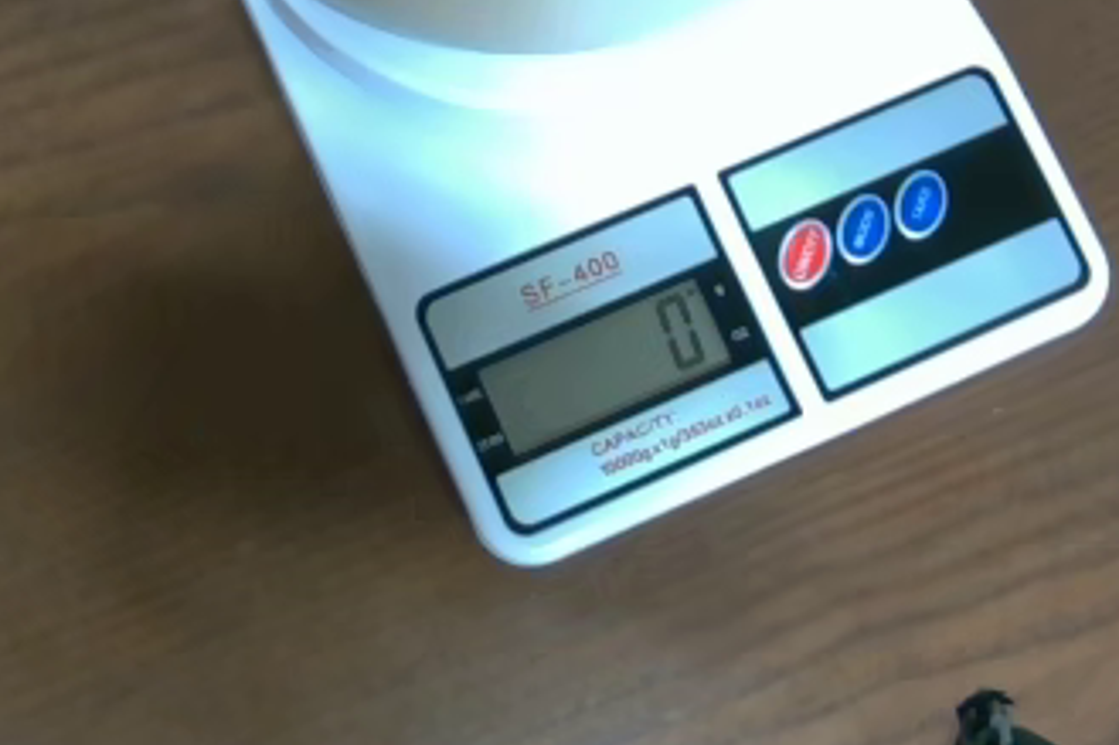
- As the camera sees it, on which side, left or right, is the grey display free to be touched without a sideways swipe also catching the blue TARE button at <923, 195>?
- left
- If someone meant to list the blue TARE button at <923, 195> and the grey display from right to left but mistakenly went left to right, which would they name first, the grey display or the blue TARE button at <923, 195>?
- the grey display
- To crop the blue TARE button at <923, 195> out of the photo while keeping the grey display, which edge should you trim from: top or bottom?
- top
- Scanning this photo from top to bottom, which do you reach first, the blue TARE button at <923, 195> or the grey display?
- the blue TARE button
